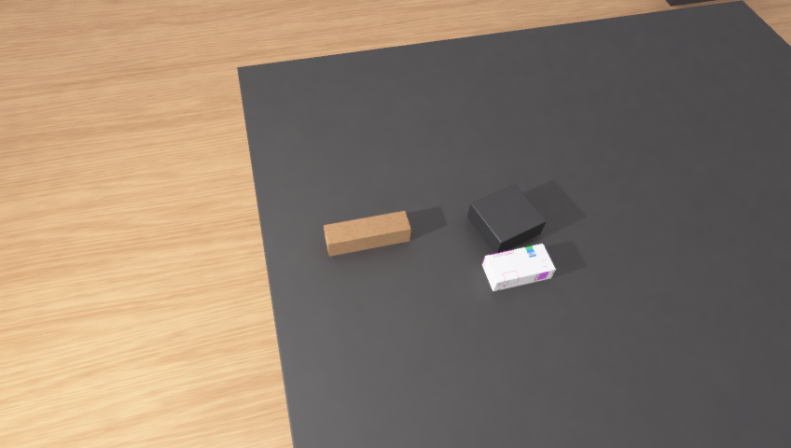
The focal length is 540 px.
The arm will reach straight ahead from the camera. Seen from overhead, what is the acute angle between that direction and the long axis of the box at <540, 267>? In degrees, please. Approx. 72 degrees.
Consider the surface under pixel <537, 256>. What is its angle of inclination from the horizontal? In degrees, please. Approx. 0 degrees.
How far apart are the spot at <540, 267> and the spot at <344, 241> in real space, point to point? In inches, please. Approx. 10.4 inches.
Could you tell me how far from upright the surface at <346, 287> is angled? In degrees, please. Approx. 90 degrees.
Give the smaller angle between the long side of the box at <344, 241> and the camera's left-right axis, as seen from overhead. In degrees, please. Approx. 14 degrees.
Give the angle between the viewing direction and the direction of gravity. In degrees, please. Approx. 35 degrees.
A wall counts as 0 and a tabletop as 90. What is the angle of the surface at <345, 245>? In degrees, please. Approx. 1 degree.
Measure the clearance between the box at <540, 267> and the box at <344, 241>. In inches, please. Approx. 4.2 inches.
